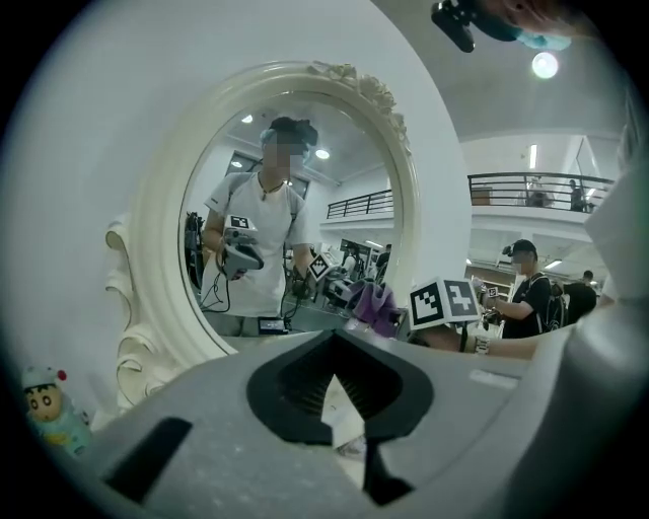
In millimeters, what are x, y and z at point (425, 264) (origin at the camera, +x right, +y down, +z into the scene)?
(323, 21, 466)

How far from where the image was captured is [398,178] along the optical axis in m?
0.364

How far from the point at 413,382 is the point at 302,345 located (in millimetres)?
63

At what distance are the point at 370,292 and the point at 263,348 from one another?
29.2cm

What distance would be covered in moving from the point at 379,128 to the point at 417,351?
42.9cm

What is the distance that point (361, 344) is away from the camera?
0.084m

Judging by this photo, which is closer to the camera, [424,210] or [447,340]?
[447,340]

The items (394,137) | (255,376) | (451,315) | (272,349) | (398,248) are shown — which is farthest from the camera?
(398,248)

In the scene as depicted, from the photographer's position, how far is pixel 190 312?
0.153m

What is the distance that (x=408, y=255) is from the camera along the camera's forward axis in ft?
1.299

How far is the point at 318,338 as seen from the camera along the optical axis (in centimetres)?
9.5

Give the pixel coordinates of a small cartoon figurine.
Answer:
(46, 411)

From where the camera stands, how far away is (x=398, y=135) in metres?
0.293

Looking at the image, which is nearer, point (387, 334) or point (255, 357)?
point (255, 357)

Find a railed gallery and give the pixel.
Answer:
(527, 188)

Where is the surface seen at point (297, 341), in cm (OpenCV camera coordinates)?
(-2.0, 5.4, 9.0)

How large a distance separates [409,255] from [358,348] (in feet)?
1.244

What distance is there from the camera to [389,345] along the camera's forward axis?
83 mm

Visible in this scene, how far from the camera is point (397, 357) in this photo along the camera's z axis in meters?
0.067
